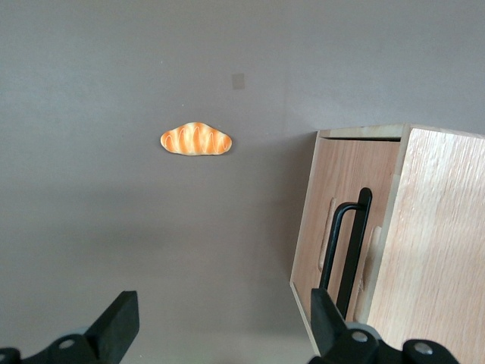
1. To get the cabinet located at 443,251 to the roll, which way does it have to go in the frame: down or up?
Up
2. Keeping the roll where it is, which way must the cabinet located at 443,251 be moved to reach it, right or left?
Left
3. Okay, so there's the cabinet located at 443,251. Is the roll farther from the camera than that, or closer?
Farther
